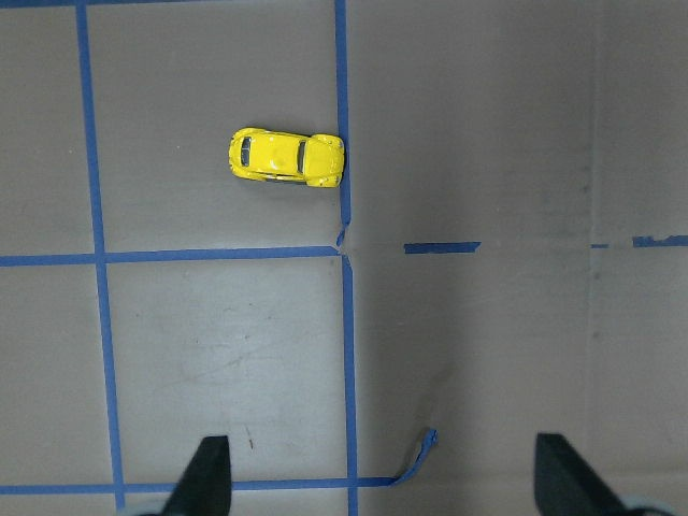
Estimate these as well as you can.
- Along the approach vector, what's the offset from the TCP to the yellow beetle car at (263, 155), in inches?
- 11.7 inches
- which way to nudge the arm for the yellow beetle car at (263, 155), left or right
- left
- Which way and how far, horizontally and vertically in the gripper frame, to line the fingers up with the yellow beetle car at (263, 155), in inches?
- 3.4 inches to the left / 4.7 inches up
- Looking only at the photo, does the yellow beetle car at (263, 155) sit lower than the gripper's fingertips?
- no
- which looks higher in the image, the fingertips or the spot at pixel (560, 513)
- the fingertips
